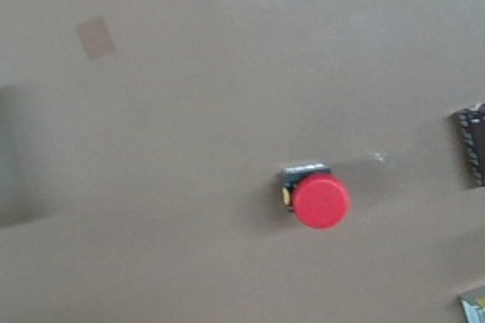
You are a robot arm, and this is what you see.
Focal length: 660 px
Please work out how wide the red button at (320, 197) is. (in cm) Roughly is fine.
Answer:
4
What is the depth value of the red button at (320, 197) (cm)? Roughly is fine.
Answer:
45
